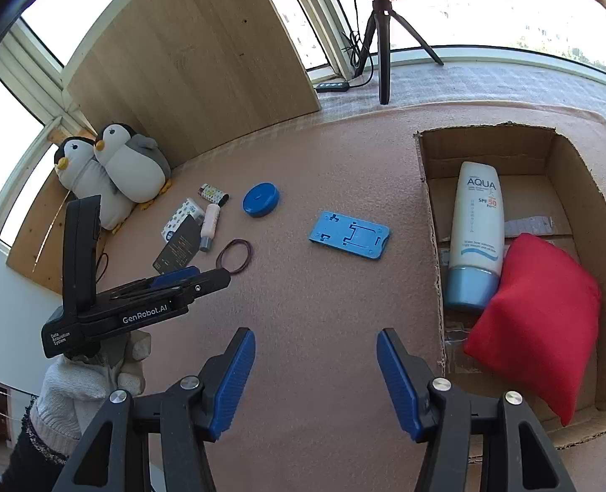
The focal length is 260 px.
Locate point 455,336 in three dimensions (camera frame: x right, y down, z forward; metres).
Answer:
(0.117, 0.067, 0.165)

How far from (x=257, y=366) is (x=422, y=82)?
487mm

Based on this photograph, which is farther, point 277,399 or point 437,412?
point 277,399

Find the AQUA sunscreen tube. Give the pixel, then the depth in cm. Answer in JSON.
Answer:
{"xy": [475, 231], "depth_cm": 16.7}

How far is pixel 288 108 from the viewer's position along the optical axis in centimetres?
41.0

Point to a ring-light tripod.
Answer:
[382, 34]

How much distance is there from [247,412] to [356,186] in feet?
0.868

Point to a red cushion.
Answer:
(535, 315)

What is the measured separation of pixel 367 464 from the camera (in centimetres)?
14.4

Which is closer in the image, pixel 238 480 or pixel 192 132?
pixel 238 480

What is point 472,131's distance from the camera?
0.603 ft

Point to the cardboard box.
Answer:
(435, 209)

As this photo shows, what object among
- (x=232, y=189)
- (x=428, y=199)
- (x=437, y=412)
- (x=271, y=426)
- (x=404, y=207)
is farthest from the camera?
(x=232, y=189)

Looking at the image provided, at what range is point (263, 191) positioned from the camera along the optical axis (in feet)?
1.070

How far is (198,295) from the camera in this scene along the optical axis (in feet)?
0.654

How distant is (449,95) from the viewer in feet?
1.002

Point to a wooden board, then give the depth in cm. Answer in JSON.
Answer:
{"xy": [196, 63], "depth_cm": 34.9}

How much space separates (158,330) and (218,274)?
183mm

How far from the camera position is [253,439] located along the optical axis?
0.191m

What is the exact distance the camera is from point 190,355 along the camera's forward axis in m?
0.268

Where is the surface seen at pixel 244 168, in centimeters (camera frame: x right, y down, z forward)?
(-9.6, -12.6, 40.2)

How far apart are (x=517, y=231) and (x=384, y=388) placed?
0.183m
